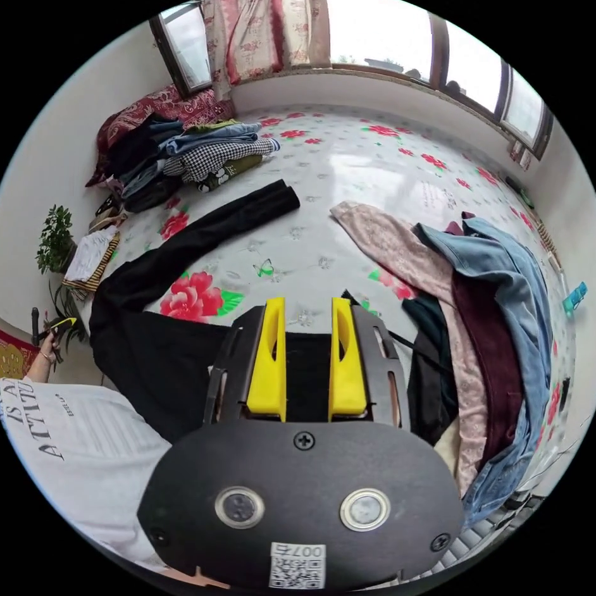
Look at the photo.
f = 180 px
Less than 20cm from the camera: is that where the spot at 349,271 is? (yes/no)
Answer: No.
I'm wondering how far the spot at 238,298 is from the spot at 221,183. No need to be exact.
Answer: 45cm.
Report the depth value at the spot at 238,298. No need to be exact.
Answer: 34cm.
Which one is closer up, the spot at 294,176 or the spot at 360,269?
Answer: The spot at 360,269.
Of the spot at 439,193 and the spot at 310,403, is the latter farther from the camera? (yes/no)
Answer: No.
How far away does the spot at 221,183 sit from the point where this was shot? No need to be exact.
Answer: 51cm.
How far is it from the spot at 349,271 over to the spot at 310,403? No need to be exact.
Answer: 25cm.
